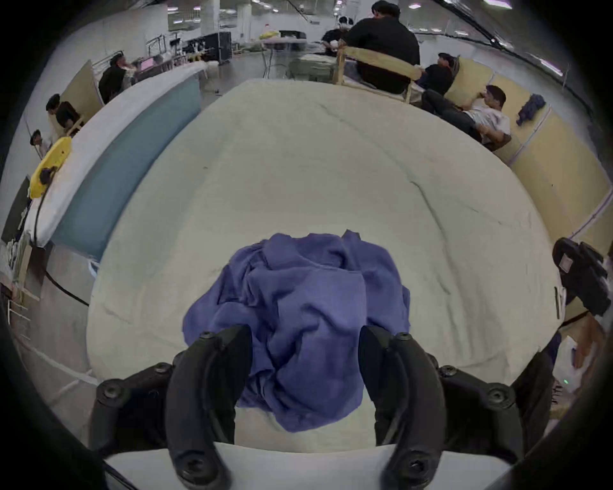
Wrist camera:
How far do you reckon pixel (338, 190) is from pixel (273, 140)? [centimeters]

roughly 18.3 cm

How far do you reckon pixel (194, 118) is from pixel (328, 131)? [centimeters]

roughly 39.3 cm

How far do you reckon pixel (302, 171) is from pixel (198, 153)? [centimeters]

roughly 22.5 cm

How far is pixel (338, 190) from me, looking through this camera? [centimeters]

roughly 28.0 cm

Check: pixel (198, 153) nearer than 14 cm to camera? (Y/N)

N

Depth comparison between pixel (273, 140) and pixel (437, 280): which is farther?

pixel (273, 140)

